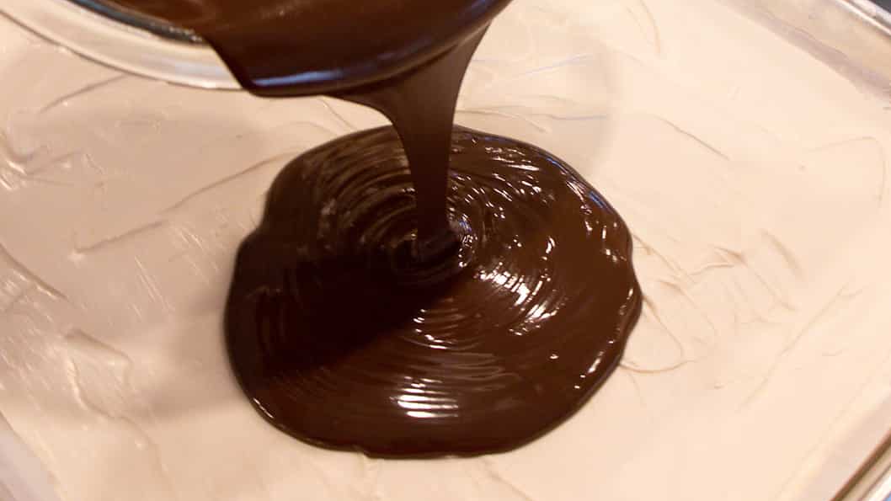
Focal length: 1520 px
- the melted dark chocolate at 440,328 z-depth: 523mm.
- the melted dark chocolate at 440,328 width: 142mm.
